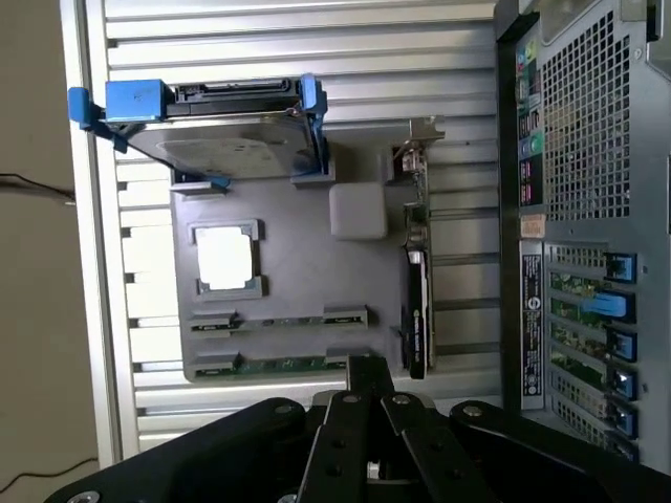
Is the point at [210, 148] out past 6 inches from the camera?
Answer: Yes
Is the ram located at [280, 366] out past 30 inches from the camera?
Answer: No
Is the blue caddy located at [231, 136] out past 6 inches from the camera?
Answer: Yes
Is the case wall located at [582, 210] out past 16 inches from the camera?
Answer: No
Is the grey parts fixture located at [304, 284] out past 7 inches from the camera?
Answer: Yes
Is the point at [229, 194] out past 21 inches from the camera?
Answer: No
